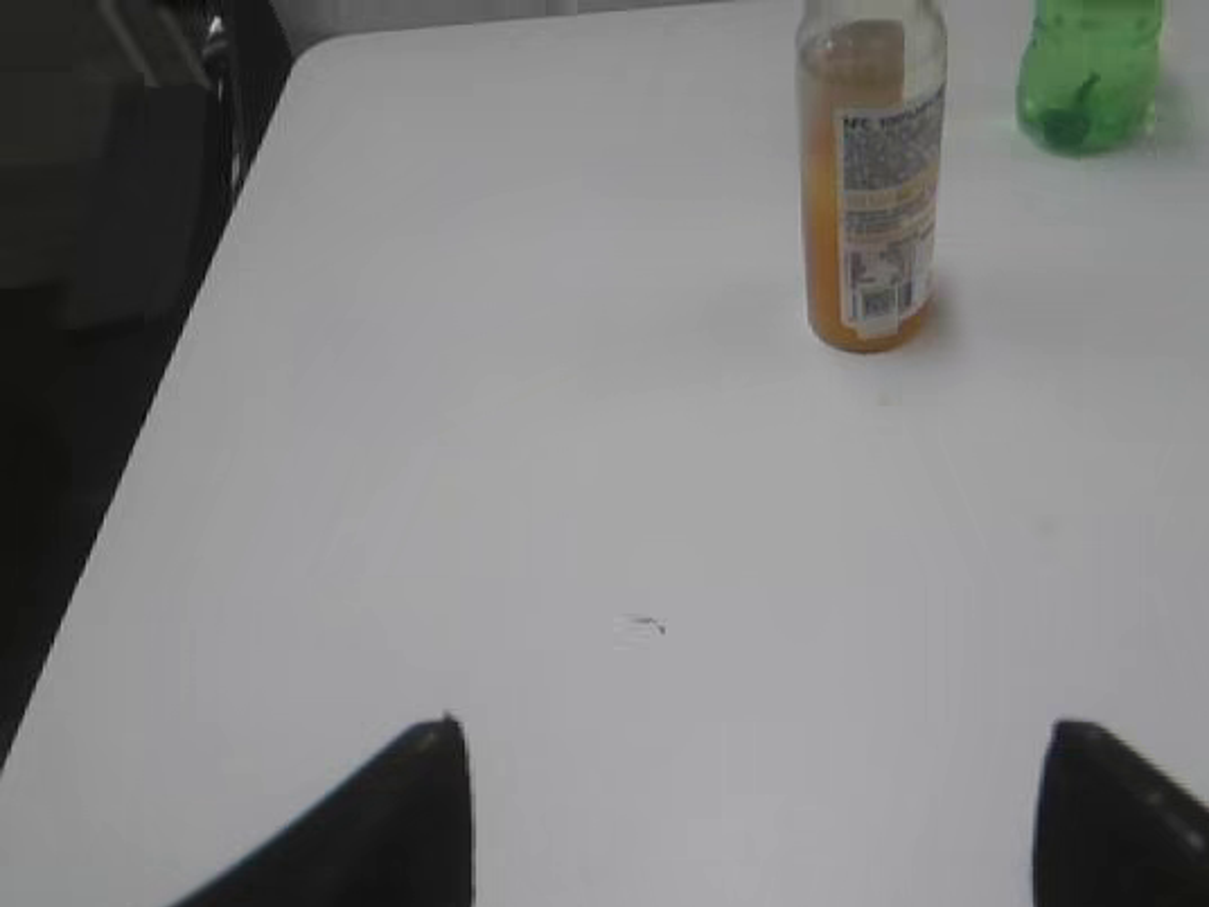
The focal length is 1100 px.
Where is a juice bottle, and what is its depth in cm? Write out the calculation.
Location: (874, 190)
Edges: (801, 177), (939, 177)
Apparent size = 939 − 801 = 138 px
True size ≈ 5.3 cm
Depth = focal length × true size / apparent size = 1100 × 5.3 / 138 = 42.2 cm
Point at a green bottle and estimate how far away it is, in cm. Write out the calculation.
Location: (1088, 77)
Edges: (1020, 70), (1157, 81)
Apparent size = √((1157 − 1020)² + (81 − 70)²) = 137 px
True size ≈ 6.2 cm
Depth = focal length × true size / apparent size = 1100 × 6.2 / 137 = 49.8 cm
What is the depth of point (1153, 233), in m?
0.499
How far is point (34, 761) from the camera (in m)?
0.380
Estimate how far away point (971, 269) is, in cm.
49.7
